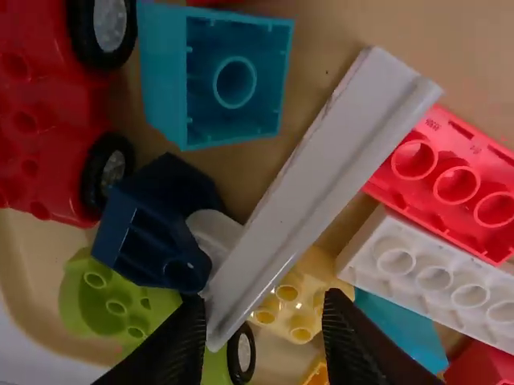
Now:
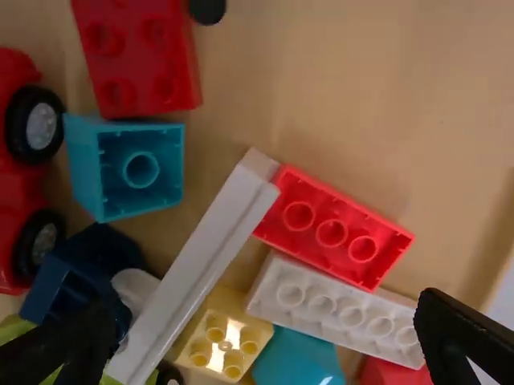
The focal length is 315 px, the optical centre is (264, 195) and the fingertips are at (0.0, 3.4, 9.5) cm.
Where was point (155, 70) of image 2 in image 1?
out of view
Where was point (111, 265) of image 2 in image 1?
[184, 205]
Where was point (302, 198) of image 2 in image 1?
[423, 136]
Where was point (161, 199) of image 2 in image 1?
[254, 127]
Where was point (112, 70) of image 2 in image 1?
out of view
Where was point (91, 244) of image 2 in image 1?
[164, 178]
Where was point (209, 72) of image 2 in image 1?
out of view
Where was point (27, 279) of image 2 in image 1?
[96, 212]
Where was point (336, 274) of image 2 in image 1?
[453, 240]
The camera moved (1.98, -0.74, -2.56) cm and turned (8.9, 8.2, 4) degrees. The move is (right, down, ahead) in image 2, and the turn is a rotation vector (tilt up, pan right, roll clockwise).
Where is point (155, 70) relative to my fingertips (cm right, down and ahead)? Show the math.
In image 1: out of view, so can't triangulate
Depth by eye ≈ 10.0 cm
Right of the camera = (x - centre x) · depth / focal length = (155 - 264) · 10.0 / 315 = -3.5 cm
Down from the camera = (y - centre y) · depth / focal length = (70 - 195) · 10.0 / 315 = -4.0 cm
Offset = (right, down, depth) - fingertips = (-3.5, -4.0, 10.0) - (0.0, 3.4, 9.5) = (-3.5, -7.4, 0.5) cm
Would the fingertips close on that exact spot? no
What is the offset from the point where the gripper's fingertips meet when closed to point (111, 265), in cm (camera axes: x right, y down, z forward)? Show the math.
In image 1: (184, 205)
Lens distortion: small
With the camera's turn undone = (184, 205) rotated by (-8.9, -8.2, -4) degrees = (134, 264)
Disparity in x = 134 - 111 = 23 px
Pixels from centre = 134 - 264 = -130 px
Depth = (focal length · move right - pixels from centre · move ahead) / disparity = (315 · 1.98 - (-130) · (-2.56)) / 23 = (623.7 - 332.8) / 23 = 290.9 / 23 = 12.6 cm
Right of the camera = (x - centre x) · depth / focal length = (111 - 264) · 12.6 / 315 = -6.1 cm
Down from the camera = (y - centre y) · depth / focal length = (265 - 195) · 12.6 / 315 = 2.8 cm
Offset = (right, down, depth) - fingertips = (-6.1, 2.8, 12.6) - (0.0, 3.4, 9.5) = (-6.1, -0.6, 3.1) cm
Would the fingertips close on that exact spot? no
